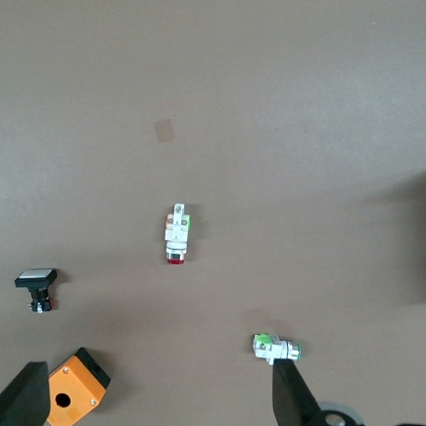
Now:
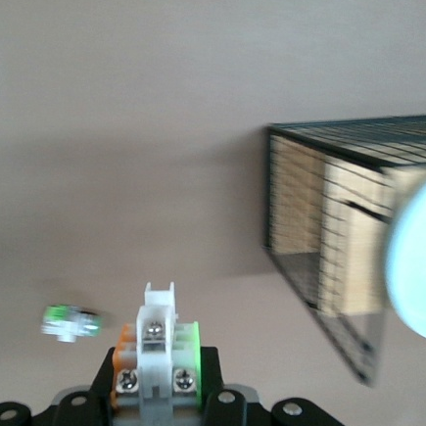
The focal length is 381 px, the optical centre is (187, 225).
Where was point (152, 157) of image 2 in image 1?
[344, 197]
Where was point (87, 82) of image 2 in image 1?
[292, 143]
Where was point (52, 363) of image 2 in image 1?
[251, 393]
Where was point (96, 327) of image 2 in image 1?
[298, 352]
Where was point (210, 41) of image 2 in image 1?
[389, 103]
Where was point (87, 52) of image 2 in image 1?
[293, 120]
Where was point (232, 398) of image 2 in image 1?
on the gripper
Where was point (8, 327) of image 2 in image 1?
[215, 356]
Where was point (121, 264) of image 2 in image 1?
[317, 294]
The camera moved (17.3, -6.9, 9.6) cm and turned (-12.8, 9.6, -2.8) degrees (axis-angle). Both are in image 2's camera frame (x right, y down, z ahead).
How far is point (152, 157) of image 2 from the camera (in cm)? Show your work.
Same point in image 1: (344, 197)
Lens distortion: small
Without the rotation = (344, 197) rotated by (12.8, -9.6, 2.8) degrees = (281, 119)
Disparity in x = 281 − 152 = 129 px
Pixels from centre = 281 − 187 = 94 px
Depth = (focal length × move right − pixels from centre × move ahead) / disparity = (381 × 17.3 − 94 × 9.6) / 129 = (6591.3 − 902.4) / 129 = 5688.9 / 129 = 44.1 cm
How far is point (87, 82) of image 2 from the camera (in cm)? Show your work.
Same point in image 1: (292, 143)
Lens distortion: small
Without the rotation = (292, 143) rotated by (12.8, -9.6, 2.8) degrees = (237, 56)
Disparity in x = 237 − 87 = 150 px
Pixels from centre = 237 − 187 = 50 px
Depth = (focal length × move right − pixels from centre × move ahead) / disparity = (381 × 17.3 − 50 × 9.6) / 150 = (6591.3 − 480) / 150 = 6111.3 / 150 = 40.7 cm
